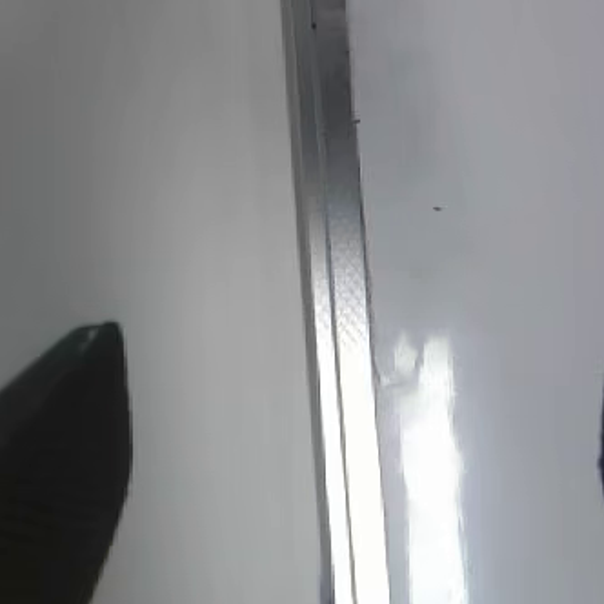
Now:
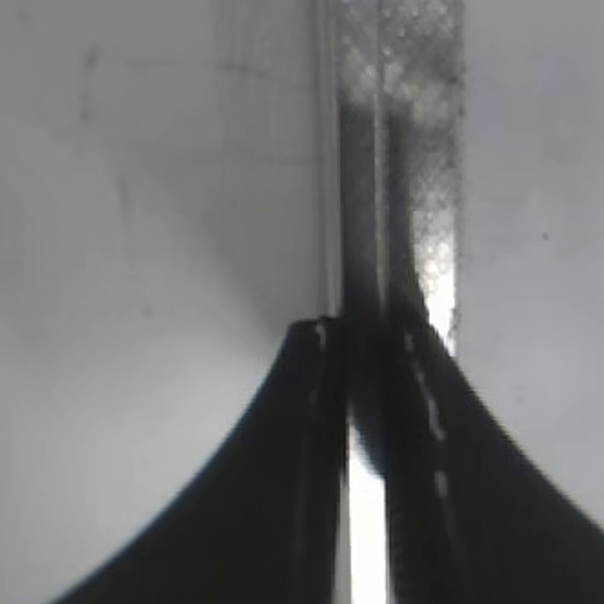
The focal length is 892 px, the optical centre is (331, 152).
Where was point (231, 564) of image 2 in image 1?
on the gripper
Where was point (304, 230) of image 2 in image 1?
out of view
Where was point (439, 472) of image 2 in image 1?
on the gripper
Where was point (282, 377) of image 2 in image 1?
on the gripper
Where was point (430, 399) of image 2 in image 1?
on the gripper
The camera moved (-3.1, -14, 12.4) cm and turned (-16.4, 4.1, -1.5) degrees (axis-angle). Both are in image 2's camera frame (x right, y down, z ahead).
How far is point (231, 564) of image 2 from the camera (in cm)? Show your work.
Same point in image 1: it moves with the camera, so can't triangulate
Depth ≈ 6.8 cm
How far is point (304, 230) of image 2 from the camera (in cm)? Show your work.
Same point in image 1: out of view, so can't triangulate
Depth ≈ 12.3 cm
